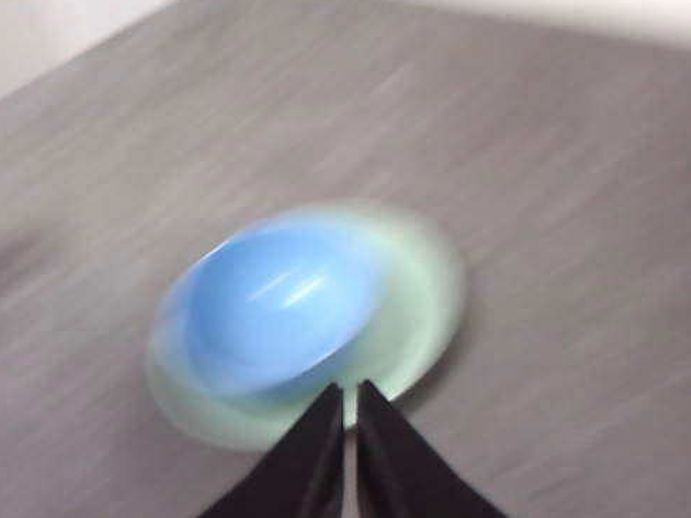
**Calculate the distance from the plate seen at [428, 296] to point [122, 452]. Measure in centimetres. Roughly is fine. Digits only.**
23

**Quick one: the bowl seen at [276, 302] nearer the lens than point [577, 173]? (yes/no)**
Yes.

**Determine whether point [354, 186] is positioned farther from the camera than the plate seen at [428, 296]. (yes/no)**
Yes.

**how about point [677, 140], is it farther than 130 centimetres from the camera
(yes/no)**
No.

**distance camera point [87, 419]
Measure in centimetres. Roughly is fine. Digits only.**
43

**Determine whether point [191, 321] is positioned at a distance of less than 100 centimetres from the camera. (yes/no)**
Yes.

